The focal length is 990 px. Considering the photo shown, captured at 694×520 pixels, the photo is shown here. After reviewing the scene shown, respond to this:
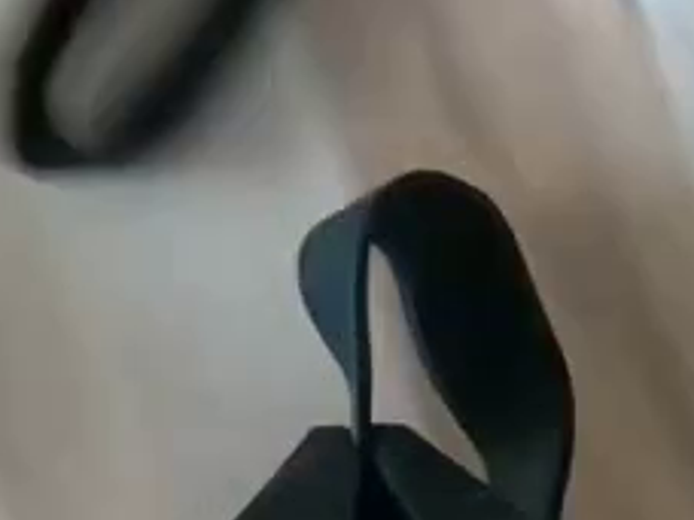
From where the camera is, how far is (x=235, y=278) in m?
0.146

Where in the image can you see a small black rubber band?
(452, 336)

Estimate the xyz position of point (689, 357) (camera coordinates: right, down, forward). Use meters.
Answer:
(0.044, 0.013, 0.130)

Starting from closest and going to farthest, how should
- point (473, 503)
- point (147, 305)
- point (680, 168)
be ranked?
point (473, 503) → point (680, 168) → point (147, 305)

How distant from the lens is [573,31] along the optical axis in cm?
13.3

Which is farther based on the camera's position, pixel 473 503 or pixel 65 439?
pixel 65 439

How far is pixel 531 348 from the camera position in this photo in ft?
0.435

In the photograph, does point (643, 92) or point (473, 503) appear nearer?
point (473, 503)

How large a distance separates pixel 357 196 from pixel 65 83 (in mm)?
47

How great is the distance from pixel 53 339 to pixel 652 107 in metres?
0.095

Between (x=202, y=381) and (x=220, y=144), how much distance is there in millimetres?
36

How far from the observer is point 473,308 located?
5.22 inches

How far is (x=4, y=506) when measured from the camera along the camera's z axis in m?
0.158

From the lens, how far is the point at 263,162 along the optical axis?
145 millimetres

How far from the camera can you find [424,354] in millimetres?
136

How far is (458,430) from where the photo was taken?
0.137 meters

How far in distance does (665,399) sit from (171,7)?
8.8cm

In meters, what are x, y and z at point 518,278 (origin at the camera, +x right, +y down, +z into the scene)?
(0.023, 0.003, 0.133)
